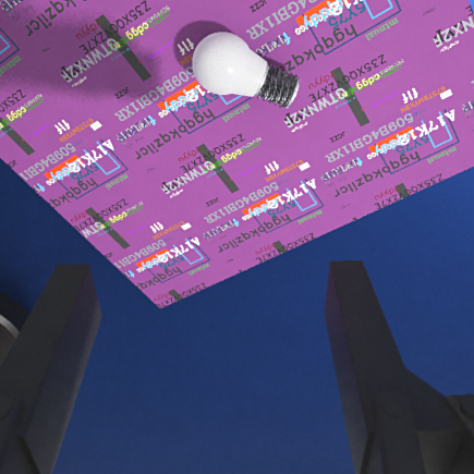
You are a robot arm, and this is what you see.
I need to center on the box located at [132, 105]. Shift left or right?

For the box located at [132, 105], it's left.

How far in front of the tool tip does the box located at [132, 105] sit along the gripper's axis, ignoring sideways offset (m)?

I'd say 0.126 m.

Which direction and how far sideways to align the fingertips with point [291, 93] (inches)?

Best guess: 1.2 in right.

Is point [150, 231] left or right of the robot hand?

My answer: left.

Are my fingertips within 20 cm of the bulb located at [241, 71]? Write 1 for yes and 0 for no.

1

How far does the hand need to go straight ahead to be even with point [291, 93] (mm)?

Around 106 mm to go.

